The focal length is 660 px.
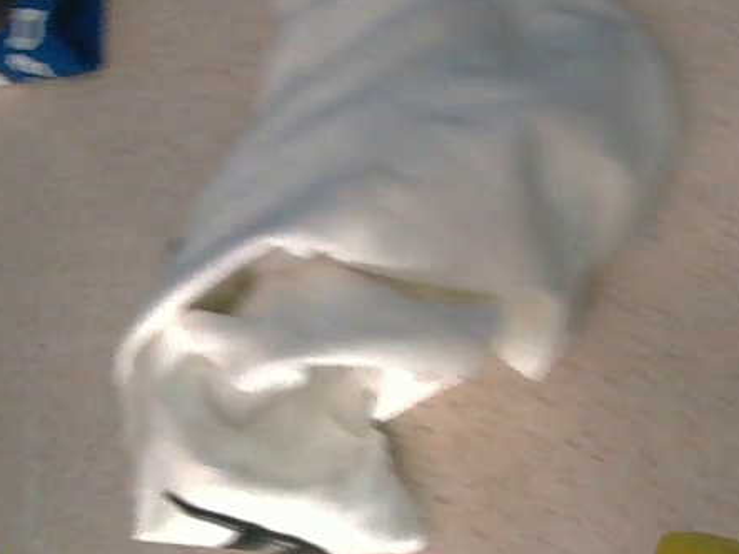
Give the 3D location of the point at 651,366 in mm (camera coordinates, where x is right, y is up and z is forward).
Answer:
(116, -37, 278)

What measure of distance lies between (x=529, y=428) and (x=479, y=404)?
1.00 inches

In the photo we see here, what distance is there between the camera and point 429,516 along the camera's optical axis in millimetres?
326

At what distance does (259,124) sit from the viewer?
0.964 ft

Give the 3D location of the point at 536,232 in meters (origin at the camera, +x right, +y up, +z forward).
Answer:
(0.063, 0.016, 0.256)

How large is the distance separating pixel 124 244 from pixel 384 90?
25.0 centimetres

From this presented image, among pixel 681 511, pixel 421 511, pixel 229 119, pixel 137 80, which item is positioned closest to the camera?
pixel 681 511

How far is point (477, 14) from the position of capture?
29.7 cm

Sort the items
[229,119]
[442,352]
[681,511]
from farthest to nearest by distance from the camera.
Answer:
[229,119]
[681,511]
[442,352]

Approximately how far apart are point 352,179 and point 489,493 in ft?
0.55

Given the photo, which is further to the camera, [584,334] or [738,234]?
[584,334]

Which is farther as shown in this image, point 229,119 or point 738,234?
point 229,119

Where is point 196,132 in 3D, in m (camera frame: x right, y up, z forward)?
(-0.108, 0.089, 0.404)

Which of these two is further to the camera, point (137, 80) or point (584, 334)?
point (137, 80)

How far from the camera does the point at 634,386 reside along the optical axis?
0.28 meters

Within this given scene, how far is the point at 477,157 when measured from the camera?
0.811 feet

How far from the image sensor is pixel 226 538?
0.30 meters

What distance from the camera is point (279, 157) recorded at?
271mm

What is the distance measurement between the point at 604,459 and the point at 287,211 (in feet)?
0.57

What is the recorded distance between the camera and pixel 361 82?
0.27m

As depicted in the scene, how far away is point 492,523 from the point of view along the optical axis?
310 millimetres

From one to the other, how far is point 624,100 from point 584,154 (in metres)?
0.03
